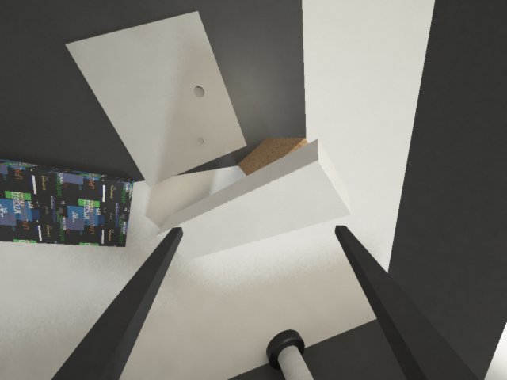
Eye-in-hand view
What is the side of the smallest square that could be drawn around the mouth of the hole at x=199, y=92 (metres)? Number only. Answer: 0.014
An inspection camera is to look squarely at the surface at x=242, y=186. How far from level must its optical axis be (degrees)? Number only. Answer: 0
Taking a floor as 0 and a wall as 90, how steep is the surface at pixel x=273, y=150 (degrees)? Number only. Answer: 90
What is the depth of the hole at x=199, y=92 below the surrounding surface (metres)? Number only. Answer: 0.006
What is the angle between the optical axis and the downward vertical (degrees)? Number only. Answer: 23
